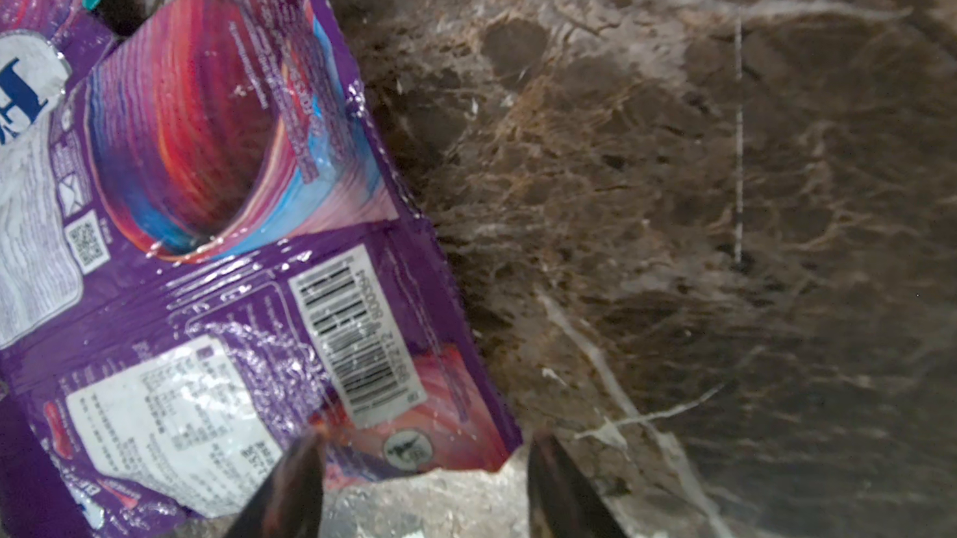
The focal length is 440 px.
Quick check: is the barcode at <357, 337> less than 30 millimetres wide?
Yes.
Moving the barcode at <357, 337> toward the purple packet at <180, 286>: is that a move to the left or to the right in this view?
Left.
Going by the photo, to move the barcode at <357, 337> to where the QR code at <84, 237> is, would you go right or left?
Left.
